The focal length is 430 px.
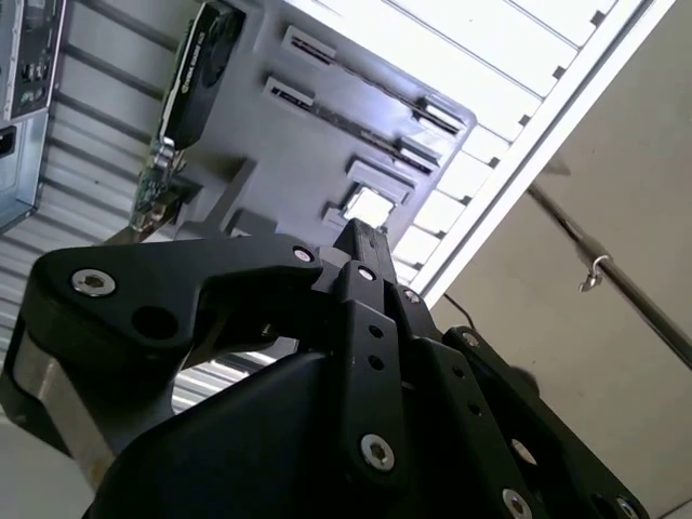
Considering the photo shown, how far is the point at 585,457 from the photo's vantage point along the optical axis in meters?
0.088

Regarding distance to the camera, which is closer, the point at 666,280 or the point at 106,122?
the point at 106,122

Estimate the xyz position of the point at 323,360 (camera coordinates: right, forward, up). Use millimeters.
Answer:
(-4, 87, -21)

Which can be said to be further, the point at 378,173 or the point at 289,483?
the point at 378,173

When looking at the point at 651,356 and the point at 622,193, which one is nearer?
the point at 622,193

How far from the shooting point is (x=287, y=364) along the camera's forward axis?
0.267ft

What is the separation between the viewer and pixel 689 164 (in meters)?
1.200

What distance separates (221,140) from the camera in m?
0.345

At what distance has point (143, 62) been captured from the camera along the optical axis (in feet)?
1.056

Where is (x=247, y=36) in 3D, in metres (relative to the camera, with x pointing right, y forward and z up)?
(-0.064, 0.280, 0.147)

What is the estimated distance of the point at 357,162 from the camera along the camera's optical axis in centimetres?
34.4

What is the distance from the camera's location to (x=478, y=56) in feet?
1.044

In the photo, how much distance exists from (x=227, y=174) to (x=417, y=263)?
0.635 ft

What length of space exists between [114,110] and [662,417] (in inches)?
87.15

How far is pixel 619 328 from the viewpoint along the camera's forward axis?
1506 millimetres

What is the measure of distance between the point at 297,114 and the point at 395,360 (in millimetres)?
285

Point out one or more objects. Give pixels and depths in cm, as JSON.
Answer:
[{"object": "ram", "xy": [362, 85], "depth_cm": 32.2}]

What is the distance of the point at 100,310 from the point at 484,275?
4.617 ft
